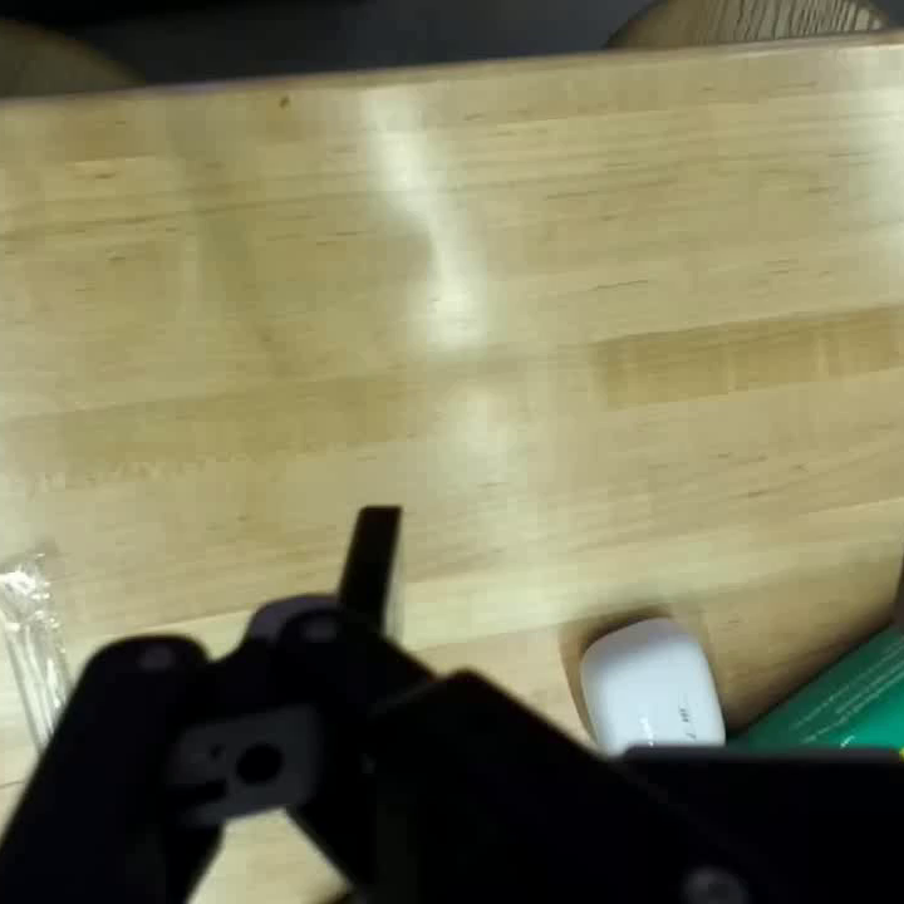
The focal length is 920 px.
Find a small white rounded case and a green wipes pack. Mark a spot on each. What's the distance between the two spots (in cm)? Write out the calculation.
Small white rounded case: pixel (651, 686), depth ≈ 33.2 cm
Green wipes pack: pixel (851, 697), depth ≈ 34.5 cm
Offset in the image plane ≈ 7.8 cm
Depth offset = 34.5 − 33.2 = 1.3 cm
Total distance = √(offset in the image plane² + depth offset²) = √(7.8² + 1.3²) = 7.9 cm
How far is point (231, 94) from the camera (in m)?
0.296
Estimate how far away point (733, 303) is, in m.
0.342
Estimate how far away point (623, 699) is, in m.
0.331
